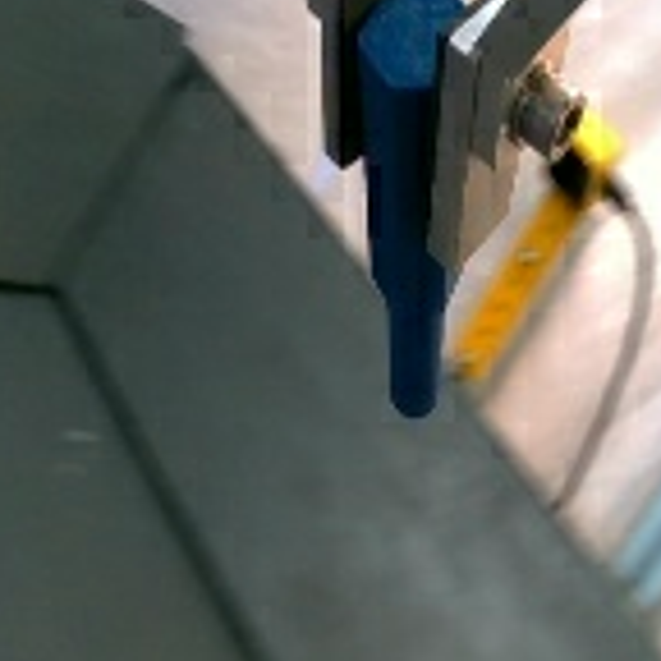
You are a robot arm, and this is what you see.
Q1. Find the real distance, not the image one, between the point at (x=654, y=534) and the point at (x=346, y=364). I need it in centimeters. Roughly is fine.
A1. 24 centimeters

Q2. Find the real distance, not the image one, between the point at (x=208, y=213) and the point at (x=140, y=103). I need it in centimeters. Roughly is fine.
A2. 11 centimeters

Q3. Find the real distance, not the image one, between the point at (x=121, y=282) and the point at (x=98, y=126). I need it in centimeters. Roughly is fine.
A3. 11 centimeters

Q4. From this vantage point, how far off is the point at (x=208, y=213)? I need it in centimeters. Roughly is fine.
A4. 61 centimeters

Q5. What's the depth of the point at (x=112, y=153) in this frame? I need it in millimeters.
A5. 616 millimeters

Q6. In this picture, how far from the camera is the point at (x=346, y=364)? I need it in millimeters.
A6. 541 millimeters

